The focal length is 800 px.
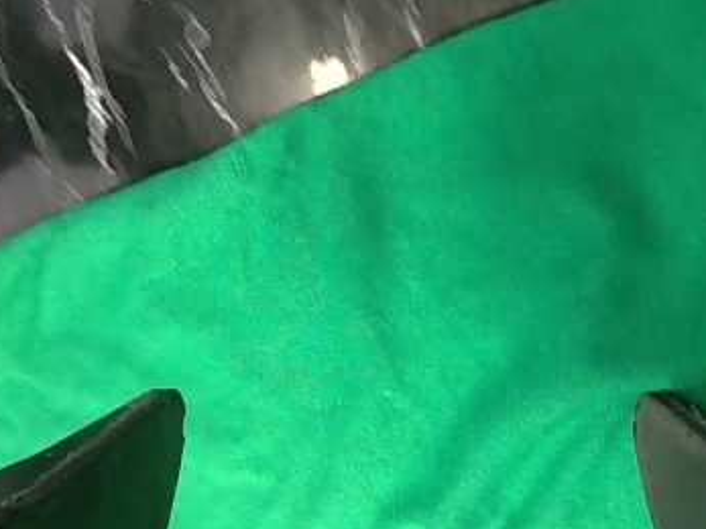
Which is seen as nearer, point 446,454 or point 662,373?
point 662,373

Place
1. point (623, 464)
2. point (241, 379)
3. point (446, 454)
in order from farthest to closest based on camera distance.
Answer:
point (241, 379), point (446, 454), point (623, 464)

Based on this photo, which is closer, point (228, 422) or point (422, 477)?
point (422, 477)

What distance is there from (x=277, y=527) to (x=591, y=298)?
122 millimetres

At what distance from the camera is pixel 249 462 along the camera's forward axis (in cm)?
21.2

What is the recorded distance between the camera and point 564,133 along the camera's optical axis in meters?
0.128

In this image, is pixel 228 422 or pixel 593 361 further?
pixel 228 422

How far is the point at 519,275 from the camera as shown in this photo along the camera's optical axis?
14.3 centimetres

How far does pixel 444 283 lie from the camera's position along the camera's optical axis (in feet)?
0.502

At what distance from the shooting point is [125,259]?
0.205 m

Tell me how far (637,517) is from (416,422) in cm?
4.9

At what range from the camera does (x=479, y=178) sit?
0.458ft

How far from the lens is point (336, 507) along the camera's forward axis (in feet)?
0.653

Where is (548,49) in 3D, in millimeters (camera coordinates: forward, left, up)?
(124, -31, 33)

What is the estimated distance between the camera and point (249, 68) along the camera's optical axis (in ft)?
0.531

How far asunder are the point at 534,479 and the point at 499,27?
90 millimetres

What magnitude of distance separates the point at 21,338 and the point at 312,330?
115 mm

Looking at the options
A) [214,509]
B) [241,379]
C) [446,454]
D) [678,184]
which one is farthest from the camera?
[214,509]

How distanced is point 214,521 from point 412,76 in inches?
6.00

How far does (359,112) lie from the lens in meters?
0.149

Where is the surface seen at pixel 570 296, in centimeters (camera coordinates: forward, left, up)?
(13.9, -3.9, -0.6)

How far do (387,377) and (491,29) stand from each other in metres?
0.077

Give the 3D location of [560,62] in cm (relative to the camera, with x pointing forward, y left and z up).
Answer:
(12.3, -3.2, 3.1)
